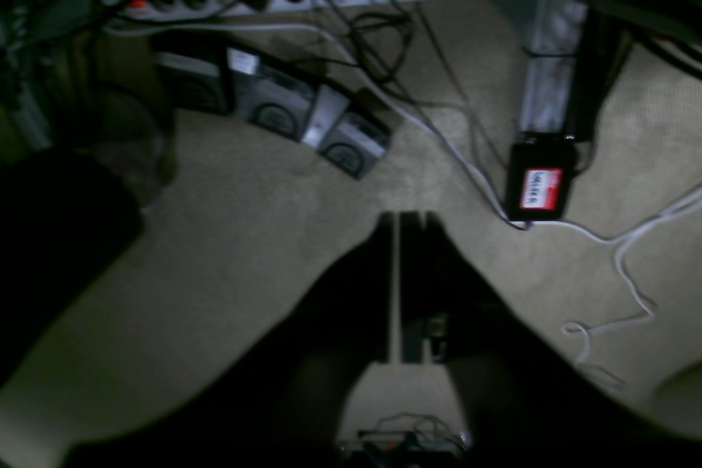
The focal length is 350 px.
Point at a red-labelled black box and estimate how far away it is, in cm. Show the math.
Location: (539, 181)
Opposite edges: (537, 220), (546, 136)
Apparent span = sqrt((546 - 537)^2 + (220 - 136)^2) = 84 px
Real span ≈ 14.4 cm
Distance from the camera = focal length * real span / apparent span = 350 * 14.4 / 84 = 60.0 cm
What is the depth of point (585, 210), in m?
0.72
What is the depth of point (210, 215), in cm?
74.0
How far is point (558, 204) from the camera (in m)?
0.59
